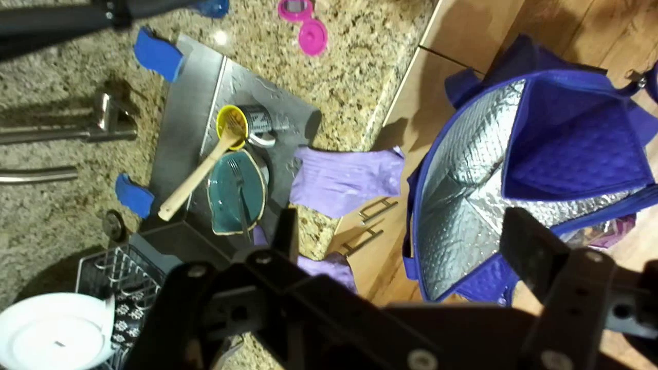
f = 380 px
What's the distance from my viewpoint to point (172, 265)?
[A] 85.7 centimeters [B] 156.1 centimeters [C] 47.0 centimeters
[A] 85.7 centimeters
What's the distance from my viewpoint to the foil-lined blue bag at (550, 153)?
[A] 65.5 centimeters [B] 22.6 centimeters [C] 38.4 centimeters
[C] 38.4 centimeters
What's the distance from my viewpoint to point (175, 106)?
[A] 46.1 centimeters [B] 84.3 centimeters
[B] 84.3 centimeters
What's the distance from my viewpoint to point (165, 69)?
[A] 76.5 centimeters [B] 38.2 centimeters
[A] 76.5 centimeters
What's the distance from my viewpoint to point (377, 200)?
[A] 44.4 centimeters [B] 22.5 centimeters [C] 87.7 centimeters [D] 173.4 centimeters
[C] 87.7 centimeters
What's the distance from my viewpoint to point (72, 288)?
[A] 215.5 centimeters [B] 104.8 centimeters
[B] 104.8 centimeters
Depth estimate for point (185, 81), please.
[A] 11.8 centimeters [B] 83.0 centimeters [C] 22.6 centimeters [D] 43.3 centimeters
[B] 83.0 centimeters
